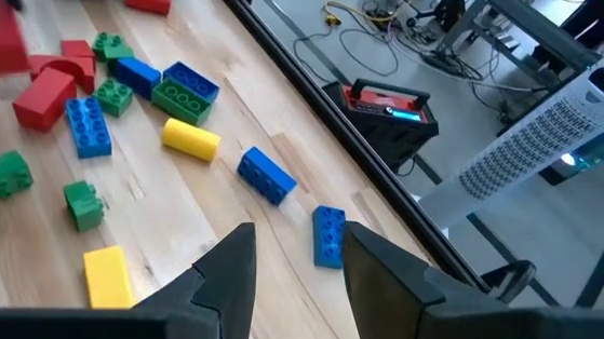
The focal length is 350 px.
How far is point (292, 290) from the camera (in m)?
0.348
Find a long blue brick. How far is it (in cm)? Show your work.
Position in the image: (266, 177)
Opposite edges: (243, 156), (285, 194)
Span in pixels = √((285 − 243)² + (194 − 156)²) = 57 px
Actual span ≈ 6.1 cm
Distance = focal length × actual span / span in pixels = 350 × 6.1 / 57 = 37.5 cm
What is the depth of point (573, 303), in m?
1.746
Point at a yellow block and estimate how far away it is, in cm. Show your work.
Position in the image: (195, 140)
Opposite edges: (163, 129), (216, 150)
Span in pixels = √((216 − 163)² + (150 − 129)²) = 57 px
Actual span ≈ 6.1 cm
Distance = focal length × actual span / span in pixels = 350 × 6.1 / 57 = 37.5 cm
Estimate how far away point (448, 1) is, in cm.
322.9
